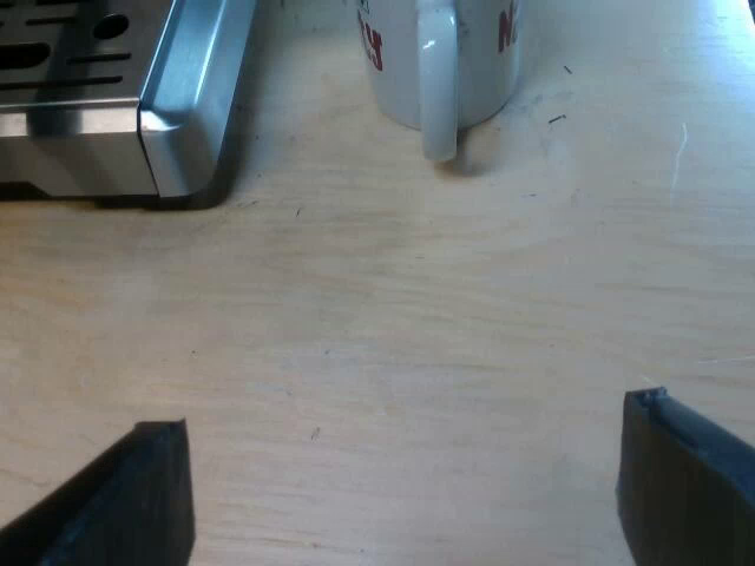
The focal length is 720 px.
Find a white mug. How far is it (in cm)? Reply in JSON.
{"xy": [435, 59], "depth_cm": 30.1}
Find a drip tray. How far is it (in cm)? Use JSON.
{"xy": [176, 106], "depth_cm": 33.0}
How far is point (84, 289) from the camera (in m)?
0.349
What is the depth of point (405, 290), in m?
0.327
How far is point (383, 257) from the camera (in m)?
0.339
